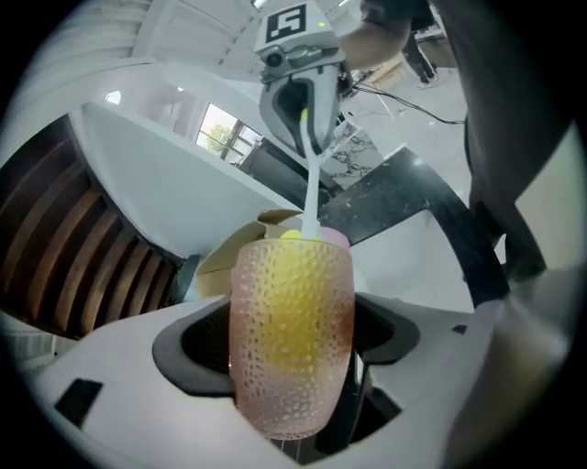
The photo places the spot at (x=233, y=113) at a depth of 104.2 centimetres.
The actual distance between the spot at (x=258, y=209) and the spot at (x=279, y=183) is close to 32.8 centimetres.
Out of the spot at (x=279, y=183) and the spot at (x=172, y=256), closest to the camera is the spot at (x=279, y=183).
